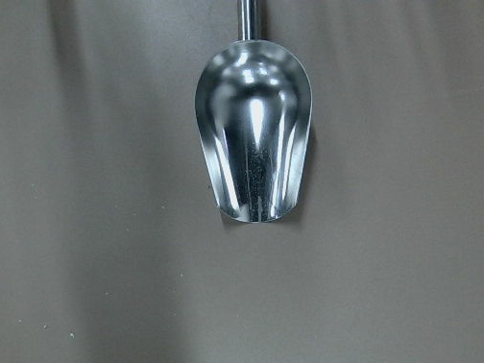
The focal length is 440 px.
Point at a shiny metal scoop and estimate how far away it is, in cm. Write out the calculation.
Pixel: (253, 90)
Edges: (196, 110), (310, 110)
Apparent span = 310 − 196 = 114 px
True span ≈ 9.4 cm
Distance = focal length × true span ÷ apparent span = 440 × 9.4 ÷ 114 = 36.3 cm
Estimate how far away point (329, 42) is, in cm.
40.0
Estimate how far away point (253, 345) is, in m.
0.391
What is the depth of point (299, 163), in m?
0.371
